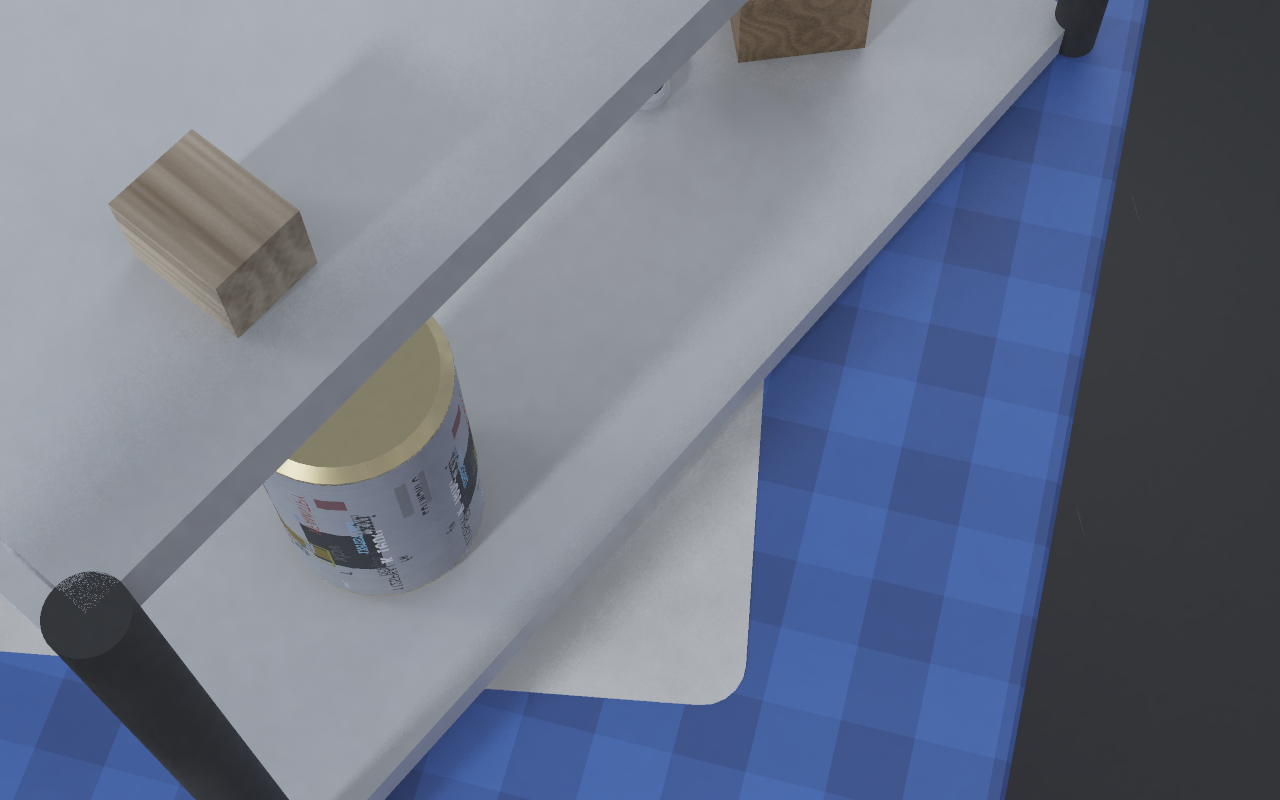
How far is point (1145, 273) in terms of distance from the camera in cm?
166.9

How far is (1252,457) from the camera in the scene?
5.209ft

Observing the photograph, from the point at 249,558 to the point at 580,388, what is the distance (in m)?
0.14

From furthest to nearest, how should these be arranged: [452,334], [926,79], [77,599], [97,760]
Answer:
[926,79], [452,334], [97,760], [77,599]

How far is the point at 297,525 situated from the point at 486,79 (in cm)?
22.2

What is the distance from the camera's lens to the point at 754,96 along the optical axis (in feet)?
2.54

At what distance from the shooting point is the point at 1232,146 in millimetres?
1727

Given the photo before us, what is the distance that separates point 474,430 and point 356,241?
26.9 cm

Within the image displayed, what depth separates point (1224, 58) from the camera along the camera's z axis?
1.77 m

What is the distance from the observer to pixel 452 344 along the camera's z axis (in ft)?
2.38

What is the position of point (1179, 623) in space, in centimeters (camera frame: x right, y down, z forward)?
(44.3, 18.3, 152.4)

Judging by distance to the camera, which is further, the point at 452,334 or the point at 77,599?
the point at 452,334

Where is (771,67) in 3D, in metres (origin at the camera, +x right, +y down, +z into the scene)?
(0.055, -0.140, 0.782)

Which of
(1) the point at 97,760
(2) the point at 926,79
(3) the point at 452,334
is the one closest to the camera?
(1) the point at 97,760

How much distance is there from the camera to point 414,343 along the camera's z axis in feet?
1.98

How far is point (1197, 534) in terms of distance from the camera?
1.56m

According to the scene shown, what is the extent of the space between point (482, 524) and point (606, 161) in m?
0.17

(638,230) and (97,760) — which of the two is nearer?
(97,760)

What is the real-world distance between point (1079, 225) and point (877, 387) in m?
0.11

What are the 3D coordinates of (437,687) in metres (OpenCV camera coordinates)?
(-0.073, 0.103, 0.665)

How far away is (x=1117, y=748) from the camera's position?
4.853 ft

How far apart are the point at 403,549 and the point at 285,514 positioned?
0.04 m
